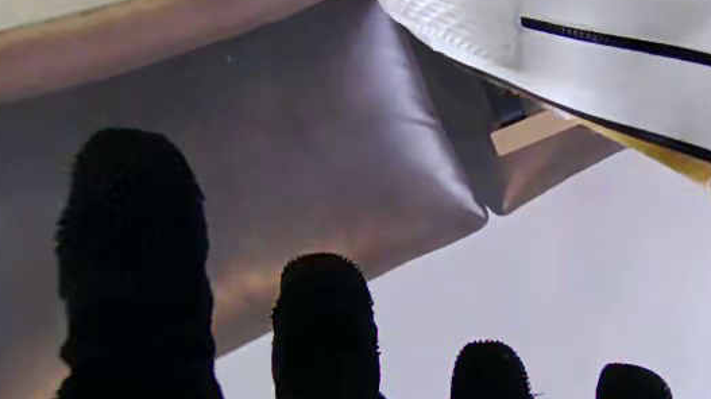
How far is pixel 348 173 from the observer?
0.528 meters

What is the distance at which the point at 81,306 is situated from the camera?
8.4 cm

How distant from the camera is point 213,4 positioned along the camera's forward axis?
0.497 metres

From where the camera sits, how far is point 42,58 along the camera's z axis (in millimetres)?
458

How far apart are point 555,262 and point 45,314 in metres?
0.360

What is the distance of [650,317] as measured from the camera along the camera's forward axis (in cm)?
59.9

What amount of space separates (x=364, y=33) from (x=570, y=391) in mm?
319

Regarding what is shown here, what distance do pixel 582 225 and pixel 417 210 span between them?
14.7 cm

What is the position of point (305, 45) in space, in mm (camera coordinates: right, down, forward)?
(-31, -107, 526)

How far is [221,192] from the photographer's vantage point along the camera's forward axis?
0.495 metres

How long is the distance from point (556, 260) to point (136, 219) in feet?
1.736

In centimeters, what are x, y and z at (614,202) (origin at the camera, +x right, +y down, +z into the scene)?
(22.1, 0.3, 60.1)

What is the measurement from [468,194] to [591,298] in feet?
0.454

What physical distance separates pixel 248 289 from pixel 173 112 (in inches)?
4.81

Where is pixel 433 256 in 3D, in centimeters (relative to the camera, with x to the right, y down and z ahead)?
(6.1, 4.3, 54.6)

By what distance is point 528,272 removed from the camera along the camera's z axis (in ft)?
1.863

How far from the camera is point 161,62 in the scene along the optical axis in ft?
1.608

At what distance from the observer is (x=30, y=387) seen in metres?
0.442
